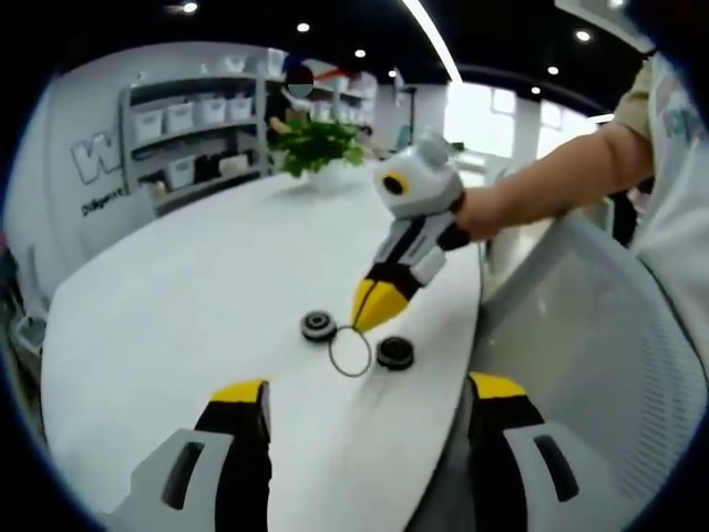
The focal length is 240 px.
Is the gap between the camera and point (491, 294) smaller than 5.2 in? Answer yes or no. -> No
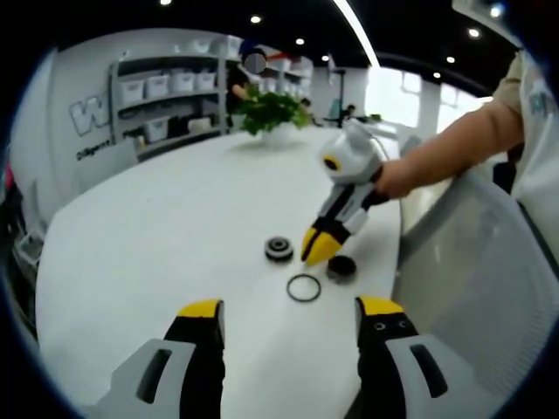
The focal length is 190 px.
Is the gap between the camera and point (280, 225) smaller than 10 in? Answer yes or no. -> No
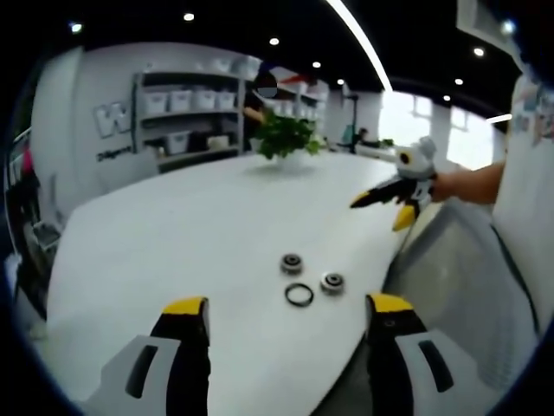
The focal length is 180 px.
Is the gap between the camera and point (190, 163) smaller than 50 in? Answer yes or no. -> No
